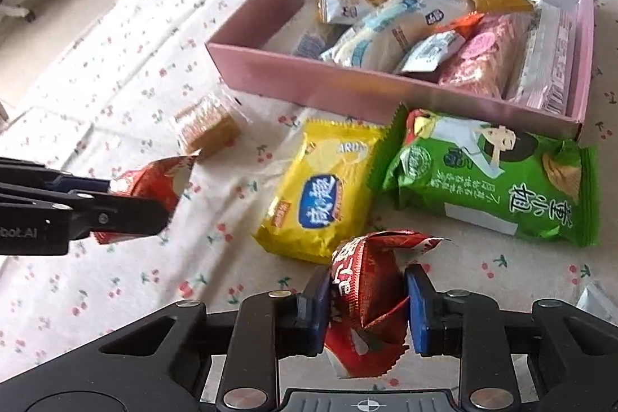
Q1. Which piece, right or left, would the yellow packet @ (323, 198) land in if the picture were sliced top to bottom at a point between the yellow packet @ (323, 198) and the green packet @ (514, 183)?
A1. left

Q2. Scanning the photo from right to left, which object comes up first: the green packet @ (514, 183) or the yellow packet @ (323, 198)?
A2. the green packet

